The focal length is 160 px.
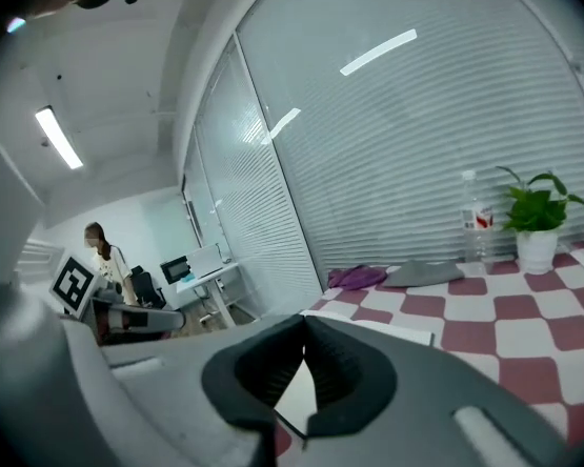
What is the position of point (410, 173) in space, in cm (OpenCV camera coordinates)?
(33.1, -17.4, 36.2)

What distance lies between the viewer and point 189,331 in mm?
1878

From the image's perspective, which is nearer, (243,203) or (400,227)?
(400,227)

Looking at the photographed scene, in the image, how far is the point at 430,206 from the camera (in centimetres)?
34.6

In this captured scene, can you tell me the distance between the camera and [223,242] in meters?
1.653

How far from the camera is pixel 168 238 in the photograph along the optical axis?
2796 mm

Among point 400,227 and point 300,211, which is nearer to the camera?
point 400,227

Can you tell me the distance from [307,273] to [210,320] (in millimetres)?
2108

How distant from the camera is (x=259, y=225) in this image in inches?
40.19

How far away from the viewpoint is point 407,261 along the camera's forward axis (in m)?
0.434

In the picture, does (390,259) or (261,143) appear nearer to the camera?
(390,259)

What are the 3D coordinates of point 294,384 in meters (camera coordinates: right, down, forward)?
(-0.001, 0.230, 0.187)

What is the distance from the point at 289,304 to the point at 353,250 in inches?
27.48

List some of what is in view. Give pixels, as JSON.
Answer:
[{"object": "white page", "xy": [383, 330]}]

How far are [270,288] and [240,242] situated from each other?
1.538 feet

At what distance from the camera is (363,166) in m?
0.460

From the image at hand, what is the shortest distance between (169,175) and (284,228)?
3.533 meters

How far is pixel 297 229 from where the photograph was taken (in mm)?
743
